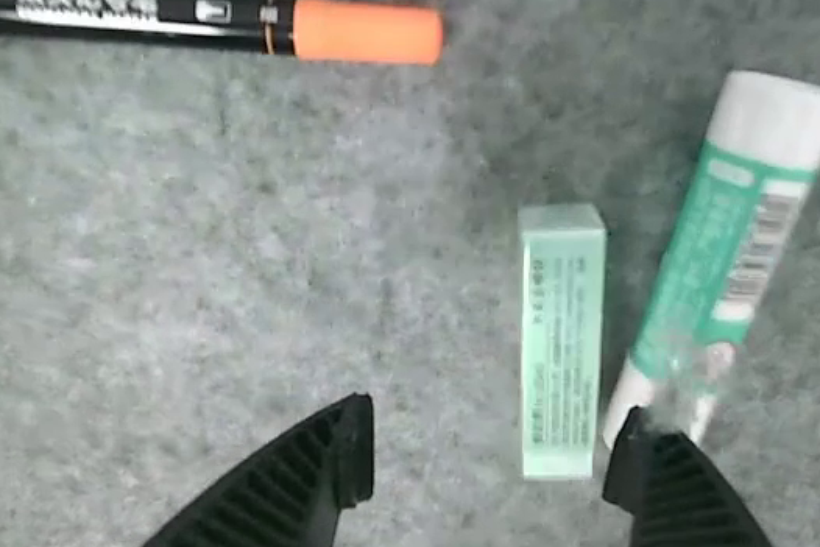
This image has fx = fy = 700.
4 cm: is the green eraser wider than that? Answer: No
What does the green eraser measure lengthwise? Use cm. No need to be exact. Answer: The physical length of the green eraser comes to roughly 6 cm.
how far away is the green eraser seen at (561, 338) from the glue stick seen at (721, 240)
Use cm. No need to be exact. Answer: The distance from the glue stick to the green eraser is 4 cm.
